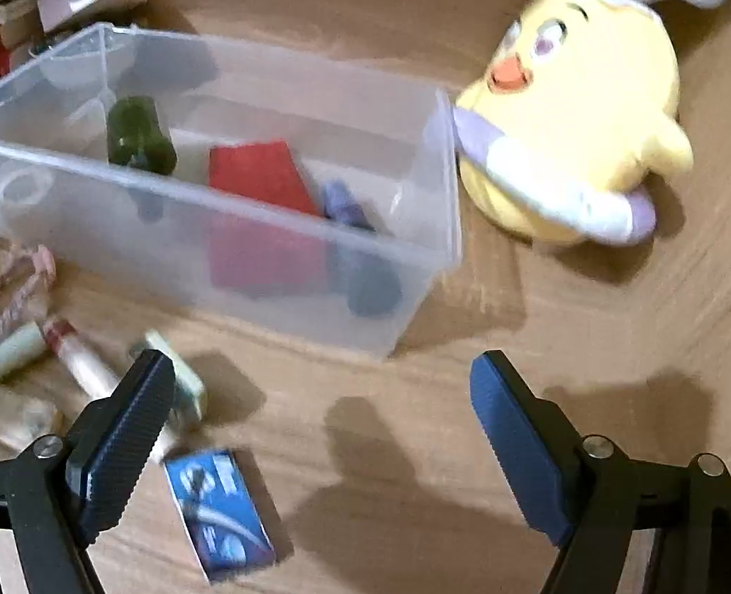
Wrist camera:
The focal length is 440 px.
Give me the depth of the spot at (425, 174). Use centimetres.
23.8 cm

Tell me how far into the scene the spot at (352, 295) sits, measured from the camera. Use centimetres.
17.3 cm

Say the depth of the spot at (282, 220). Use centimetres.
14.6 cm

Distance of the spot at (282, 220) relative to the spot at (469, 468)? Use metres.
0.132 m

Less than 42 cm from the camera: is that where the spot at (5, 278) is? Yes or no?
yes

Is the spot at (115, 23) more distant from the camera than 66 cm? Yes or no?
no

